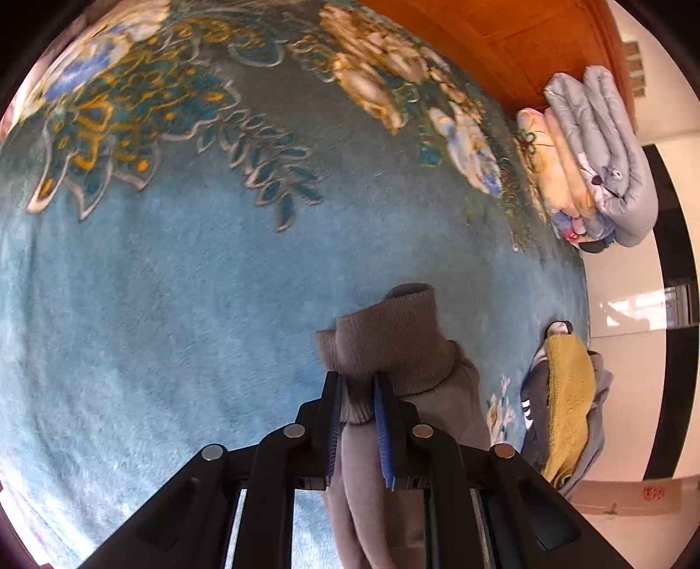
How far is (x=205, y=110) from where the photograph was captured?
12.0 cm

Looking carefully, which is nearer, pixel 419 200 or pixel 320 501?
pixel 320 501

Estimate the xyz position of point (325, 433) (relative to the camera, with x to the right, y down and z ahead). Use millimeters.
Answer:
(-8, 37, 73)

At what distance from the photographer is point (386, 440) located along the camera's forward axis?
0.072m

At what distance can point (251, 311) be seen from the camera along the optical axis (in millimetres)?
136

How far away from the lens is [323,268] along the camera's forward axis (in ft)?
0.547

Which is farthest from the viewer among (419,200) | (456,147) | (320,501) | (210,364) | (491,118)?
(491,118)

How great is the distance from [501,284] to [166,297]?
36.5 centimetres

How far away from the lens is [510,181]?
0.442m

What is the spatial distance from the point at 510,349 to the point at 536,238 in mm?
329

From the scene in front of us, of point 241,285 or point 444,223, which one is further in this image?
point 444,223

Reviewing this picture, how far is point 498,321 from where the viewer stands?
30.9 cm

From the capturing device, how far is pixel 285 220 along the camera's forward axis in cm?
15.4

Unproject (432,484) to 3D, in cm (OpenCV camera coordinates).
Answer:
(1.8, 4.1, 5.1)

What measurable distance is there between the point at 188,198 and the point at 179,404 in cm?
10.6

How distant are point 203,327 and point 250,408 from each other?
49mm

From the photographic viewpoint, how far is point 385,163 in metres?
0.218

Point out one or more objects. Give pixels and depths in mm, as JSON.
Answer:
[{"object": "blue floral bed blanket", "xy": [174, 285], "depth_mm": 111}, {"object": "grey sweatpants", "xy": [393, 350], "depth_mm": 128}]
